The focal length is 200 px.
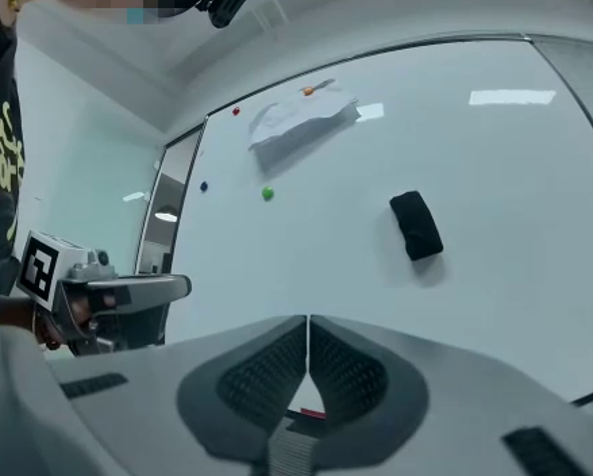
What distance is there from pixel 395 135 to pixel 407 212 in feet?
0.603

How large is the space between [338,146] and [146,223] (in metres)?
1.807

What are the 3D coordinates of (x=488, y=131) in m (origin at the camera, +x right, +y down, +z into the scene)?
(0.374, -0.200, 0.271)

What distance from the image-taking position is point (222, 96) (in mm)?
1454

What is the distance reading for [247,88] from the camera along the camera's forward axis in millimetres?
1313

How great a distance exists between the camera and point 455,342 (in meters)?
0.250

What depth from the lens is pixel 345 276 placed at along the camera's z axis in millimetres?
352

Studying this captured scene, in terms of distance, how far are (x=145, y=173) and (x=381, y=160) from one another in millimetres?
2014

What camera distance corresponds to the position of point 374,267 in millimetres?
333

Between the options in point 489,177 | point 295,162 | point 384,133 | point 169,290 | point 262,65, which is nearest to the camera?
point 169,290

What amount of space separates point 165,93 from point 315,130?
98.05 inches

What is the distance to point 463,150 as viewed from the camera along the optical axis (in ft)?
0.958

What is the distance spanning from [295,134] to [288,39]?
1.616m

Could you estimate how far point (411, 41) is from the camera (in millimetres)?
773

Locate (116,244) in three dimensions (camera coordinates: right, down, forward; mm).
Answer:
(-1458, 76, 1366)

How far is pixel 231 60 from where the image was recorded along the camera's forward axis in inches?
62.62

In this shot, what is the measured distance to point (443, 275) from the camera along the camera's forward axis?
0.280 m

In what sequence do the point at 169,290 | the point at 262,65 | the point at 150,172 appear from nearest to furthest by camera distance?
1. the point at 169,290
2. the point at 262,65
3. the point at 150,172

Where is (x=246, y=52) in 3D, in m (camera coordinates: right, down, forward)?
(-0.514, -1.799, 1.513)

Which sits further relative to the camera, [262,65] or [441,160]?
[262,65]

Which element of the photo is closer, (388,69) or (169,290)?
(169,290)

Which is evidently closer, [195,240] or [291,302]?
[291,302]

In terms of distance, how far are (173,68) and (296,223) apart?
2739 mm
